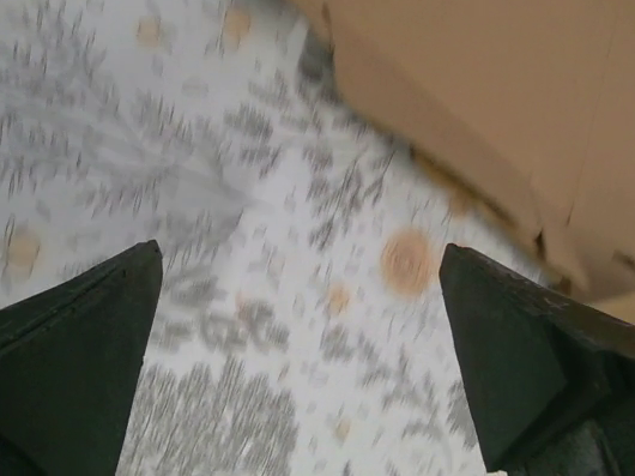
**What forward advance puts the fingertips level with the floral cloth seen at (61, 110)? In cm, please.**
6.7 cm

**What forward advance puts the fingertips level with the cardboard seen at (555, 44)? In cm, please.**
23.5 cm

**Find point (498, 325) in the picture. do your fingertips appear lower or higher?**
higher

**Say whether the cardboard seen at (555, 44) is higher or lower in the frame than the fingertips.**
higher

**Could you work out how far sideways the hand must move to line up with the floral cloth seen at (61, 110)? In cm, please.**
left: 9.1 cm

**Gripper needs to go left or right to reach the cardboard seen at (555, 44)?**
right

